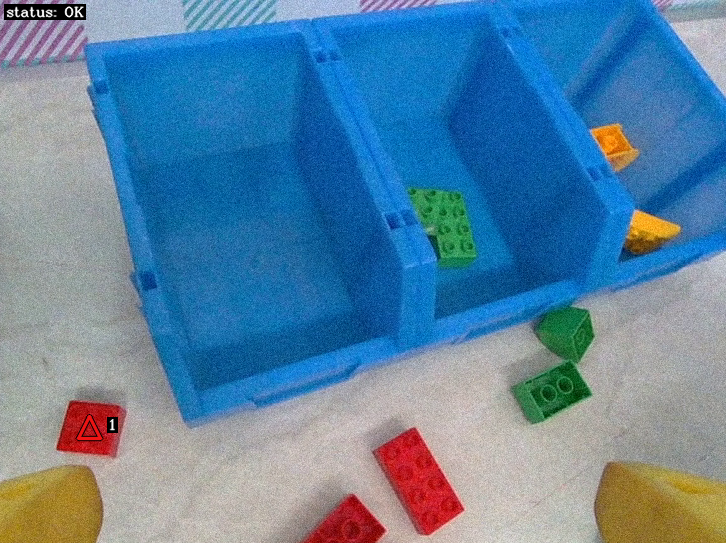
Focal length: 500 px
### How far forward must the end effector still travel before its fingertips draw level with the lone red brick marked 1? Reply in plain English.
17.9 cm in the pointing direction.

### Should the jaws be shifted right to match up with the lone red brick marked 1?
no

